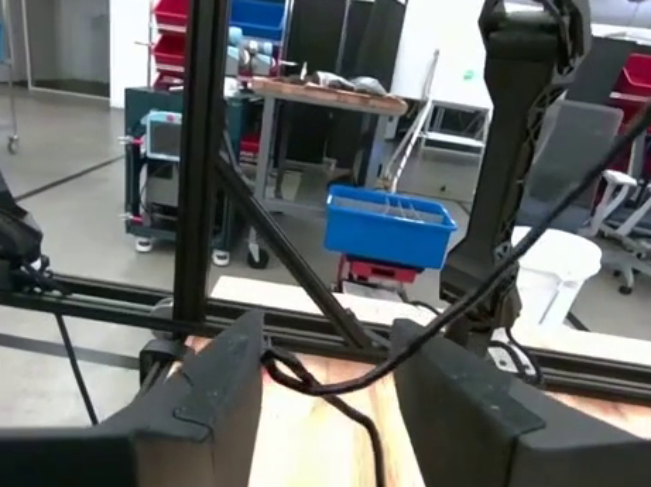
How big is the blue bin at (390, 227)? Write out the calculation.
Real span ≈ 51.3 cm
Opposite edges: (328, 217), (449, 238)
Apparent span = √((449 − 328)² + (238 − 217)²) = 123 px
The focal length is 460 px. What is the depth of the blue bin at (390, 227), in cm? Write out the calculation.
Depth = focal length × real span / apparent span = 460 × 51.3 / 123 = 191.9 cm
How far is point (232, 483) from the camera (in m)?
0.075
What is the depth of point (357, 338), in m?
0.568
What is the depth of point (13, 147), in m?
3.896
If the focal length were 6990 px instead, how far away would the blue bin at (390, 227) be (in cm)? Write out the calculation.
Depth = focal length × real span / apparent span = 6990 × 51.3 / 123 = 2915.3 cm
